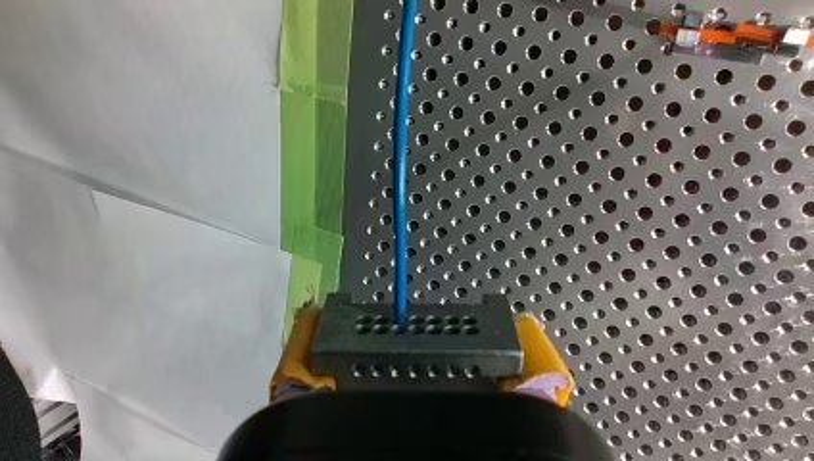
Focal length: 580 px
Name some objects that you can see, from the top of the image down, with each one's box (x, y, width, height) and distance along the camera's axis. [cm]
- green tape: [280, 0, 73, 336], 37.3 cm
- white paper sheet: [0, 0, 282, 244], 43.4 cm
- white paper sheet: [0, 154, 290, 297], 51.7 cm

